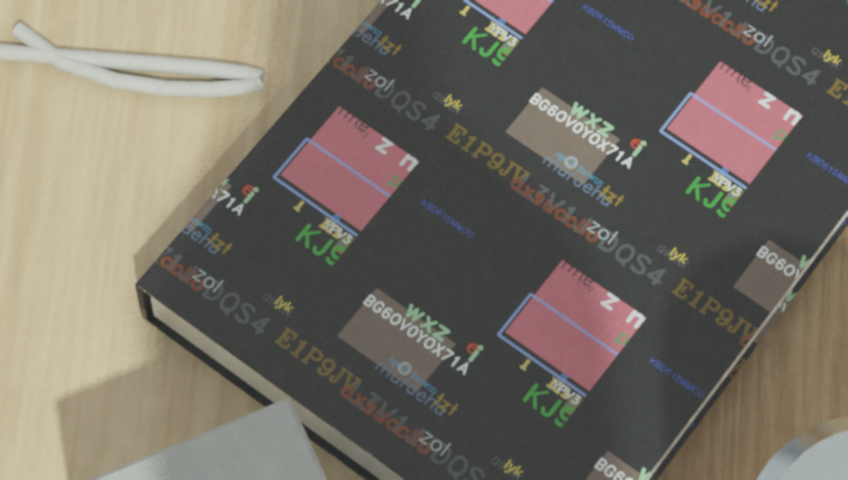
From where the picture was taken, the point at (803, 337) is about 64.6 cm away.
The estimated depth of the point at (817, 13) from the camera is 65.5 cm.
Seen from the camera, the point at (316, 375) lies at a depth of 61.3 cm.
